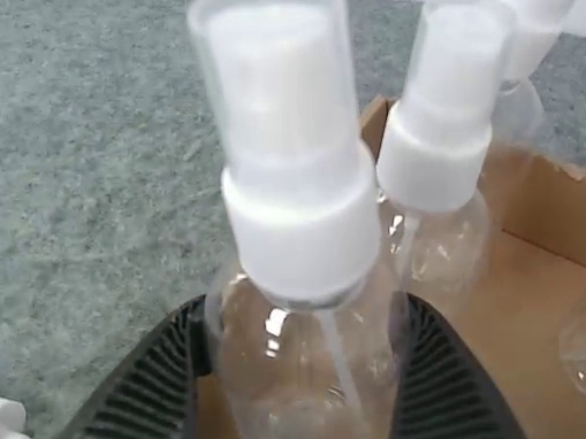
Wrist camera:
[INFO] point column 288, row 367 camera depth (cm): 11.7
[INFO] depth at point column 540, row 397 (cm): 24.5
[INFO] point-to-point distance point column 288, row 367–point column 175, row 35 (cm): 35.7
[INFO] point column 319, row 375 distance from lens (cm): 11.9
[INFO] point column 569, row 425 depth value (cm): 23.7
[INFO] point column 248, row 359 vs point column 175, row 35 farther: point column 175, row 35
[INFO] point column 540, row 397–point column 248, row 359 distance (cm): 18.9
